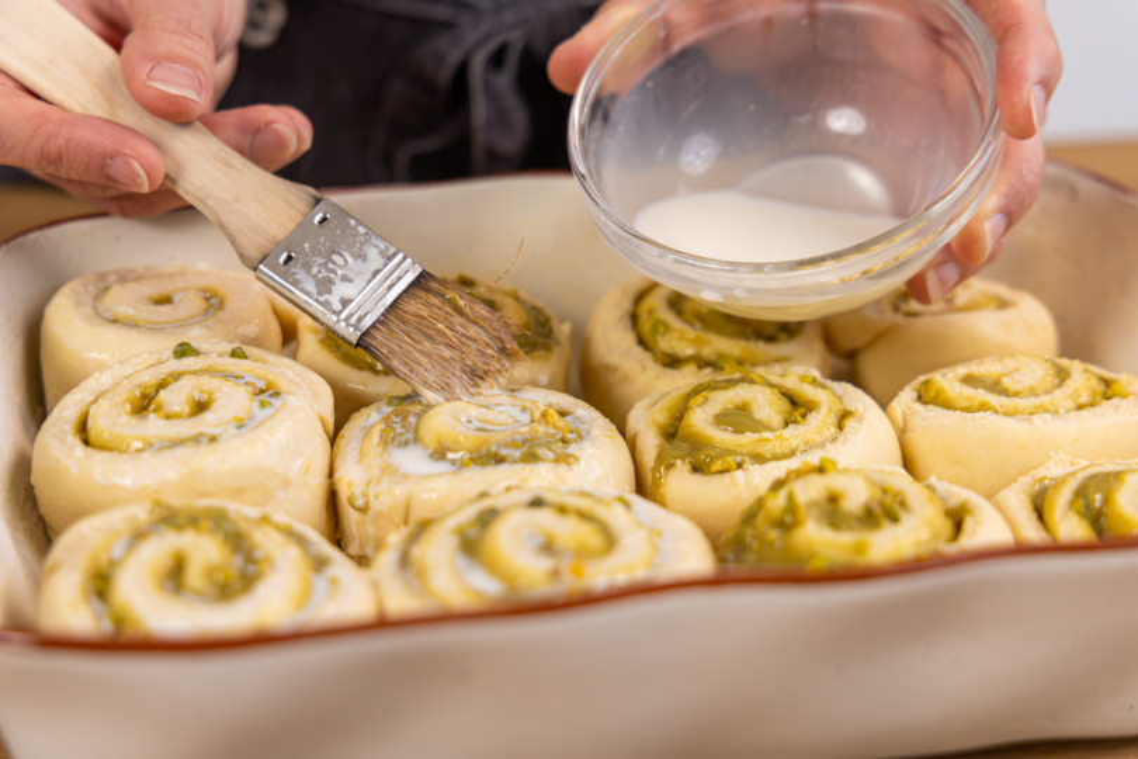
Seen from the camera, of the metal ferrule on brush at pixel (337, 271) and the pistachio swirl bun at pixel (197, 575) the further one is the metal ferrule on brush.
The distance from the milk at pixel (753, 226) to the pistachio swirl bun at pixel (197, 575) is 0.177 m.
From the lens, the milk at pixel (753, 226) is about 0.367 m away.
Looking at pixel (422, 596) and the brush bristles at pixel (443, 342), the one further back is the brush bristles at pixel (443, 342).
